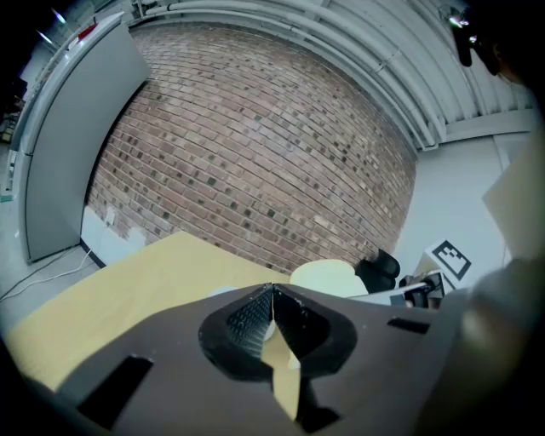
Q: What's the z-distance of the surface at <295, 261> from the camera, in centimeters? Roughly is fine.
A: It's roughly 82 centimeters from the lens.
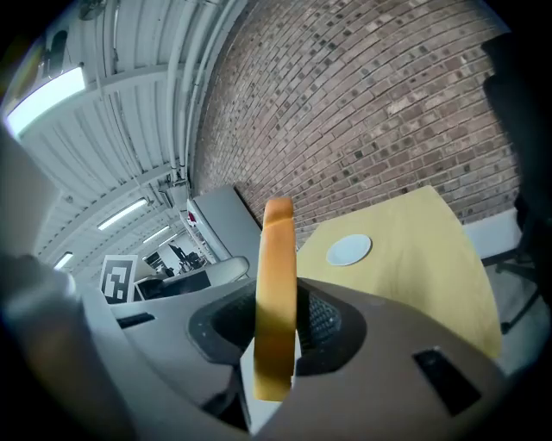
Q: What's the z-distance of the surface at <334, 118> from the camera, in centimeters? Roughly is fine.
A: It's roughly 61 centimeters from the lens.
